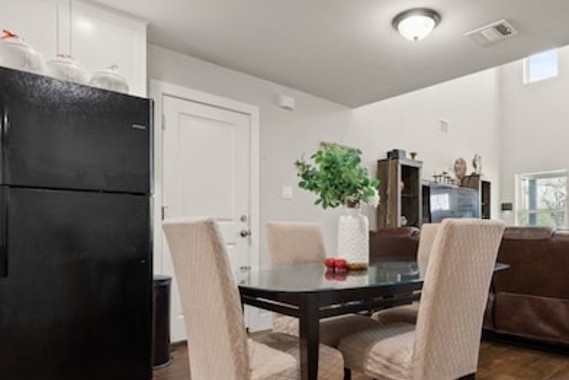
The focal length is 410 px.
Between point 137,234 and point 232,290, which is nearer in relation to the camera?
point 232,290

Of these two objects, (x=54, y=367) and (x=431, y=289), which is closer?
(x=431, y=289)

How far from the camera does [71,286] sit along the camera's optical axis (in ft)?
7.20

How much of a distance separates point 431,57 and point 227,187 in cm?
208

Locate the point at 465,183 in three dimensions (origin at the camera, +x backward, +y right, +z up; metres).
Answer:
(-6.22, 2.88, 0.10)

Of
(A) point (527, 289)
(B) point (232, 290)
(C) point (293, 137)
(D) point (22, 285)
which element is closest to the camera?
(B) point (232, 290)

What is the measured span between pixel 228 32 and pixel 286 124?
4.14 feet

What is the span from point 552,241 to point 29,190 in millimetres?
3203

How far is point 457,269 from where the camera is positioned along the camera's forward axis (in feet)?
4.70

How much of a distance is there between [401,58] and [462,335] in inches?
102

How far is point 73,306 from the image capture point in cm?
218

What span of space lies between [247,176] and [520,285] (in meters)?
2.51

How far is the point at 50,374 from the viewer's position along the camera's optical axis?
2088mm

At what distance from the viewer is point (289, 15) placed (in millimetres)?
2906

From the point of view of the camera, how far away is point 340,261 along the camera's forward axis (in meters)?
2.02

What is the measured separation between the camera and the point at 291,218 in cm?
423

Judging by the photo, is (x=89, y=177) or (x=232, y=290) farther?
(x=89, y=177)

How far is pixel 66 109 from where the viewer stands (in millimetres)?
2285

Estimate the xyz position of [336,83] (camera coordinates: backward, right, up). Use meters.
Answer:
(-4.14, 0.53, 1.04)

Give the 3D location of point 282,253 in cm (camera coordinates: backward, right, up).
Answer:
(-248, 0, -39)

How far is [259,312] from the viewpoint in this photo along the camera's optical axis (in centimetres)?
396

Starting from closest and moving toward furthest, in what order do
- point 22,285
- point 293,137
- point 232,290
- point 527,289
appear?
point 232,290, point 22,285, point 527,289, point 293,137

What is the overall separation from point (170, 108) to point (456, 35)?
2286 mm
